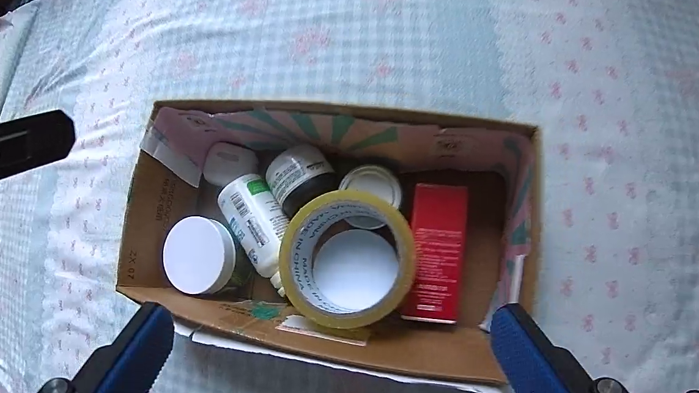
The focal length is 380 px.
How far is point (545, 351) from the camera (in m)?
0.09
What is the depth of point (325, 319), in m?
0.25
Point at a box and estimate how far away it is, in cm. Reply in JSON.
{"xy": [433, 148], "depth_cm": 27.5}
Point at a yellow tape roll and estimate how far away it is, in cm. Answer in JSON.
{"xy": [297, 252], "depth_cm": 27.4}
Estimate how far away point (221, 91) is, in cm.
40.9
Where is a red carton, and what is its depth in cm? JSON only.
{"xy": [440, 208], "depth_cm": 28.0}
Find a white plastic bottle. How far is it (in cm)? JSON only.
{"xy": [253, 214], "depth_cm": 31.0}
